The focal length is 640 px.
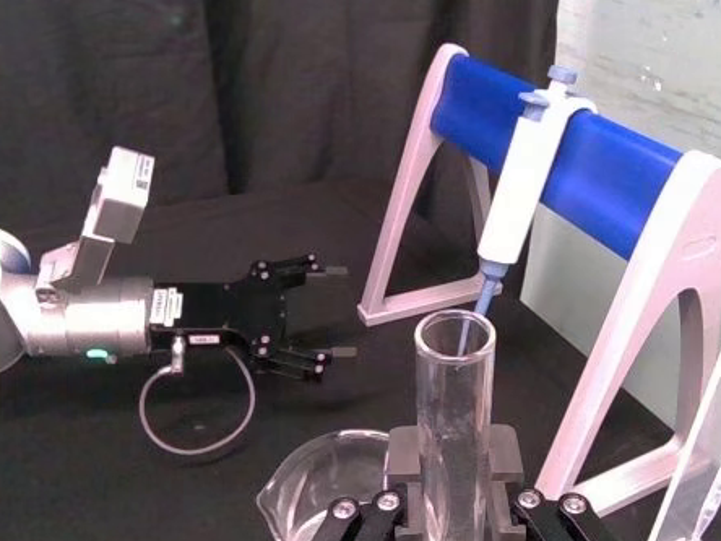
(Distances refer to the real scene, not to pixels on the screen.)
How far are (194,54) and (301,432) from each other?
1.632 feet

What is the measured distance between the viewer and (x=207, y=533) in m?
0.454

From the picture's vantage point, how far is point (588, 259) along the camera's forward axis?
3.270 feet

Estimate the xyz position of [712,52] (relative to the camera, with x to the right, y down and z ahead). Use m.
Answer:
(0.413, -0.256, 0.712)

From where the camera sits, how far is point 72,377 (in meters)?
0.585

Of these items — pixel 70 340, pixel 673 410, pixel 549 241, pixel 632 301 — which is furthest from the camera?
pixel 549 241

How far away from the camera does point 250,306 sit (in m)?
0.487

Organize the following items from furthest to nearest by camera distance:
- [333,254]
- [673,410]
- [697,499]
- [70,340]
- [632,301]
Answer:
[673,410], [333,254], [70,340], [697,499], [632,301]

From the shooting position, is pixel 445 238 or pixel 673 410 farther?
pixel 673 410

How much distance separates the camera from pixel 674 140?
31.06 inches

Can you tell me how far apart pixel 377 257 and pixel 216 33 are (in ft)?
1.242

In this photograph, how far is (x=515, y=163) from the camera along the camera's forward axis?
41.4 centimetres

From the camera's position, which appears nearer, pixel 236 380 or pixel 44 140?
pixel 236 380

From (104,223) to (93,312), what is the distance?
103 mm

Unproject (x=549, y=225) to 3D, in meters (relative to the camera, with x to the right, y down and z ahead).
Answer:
(0.321, -0.077, 1.063)

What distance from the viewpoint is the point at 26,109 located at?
2.472 ft

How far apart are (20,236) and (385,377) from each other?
51.1 cm

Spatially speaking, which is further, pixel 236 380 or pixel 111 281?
pixel 236 380

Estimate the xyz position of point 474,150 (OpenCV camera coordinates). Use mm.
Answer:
(93, -98, 511)

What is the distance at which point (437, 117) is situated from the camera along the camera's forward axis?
0.555 meters

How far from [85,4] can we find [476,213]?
49.1cm

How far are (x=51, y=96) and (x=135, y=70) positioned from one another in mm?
99

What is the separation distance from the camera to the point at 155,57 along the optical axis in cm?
77.3
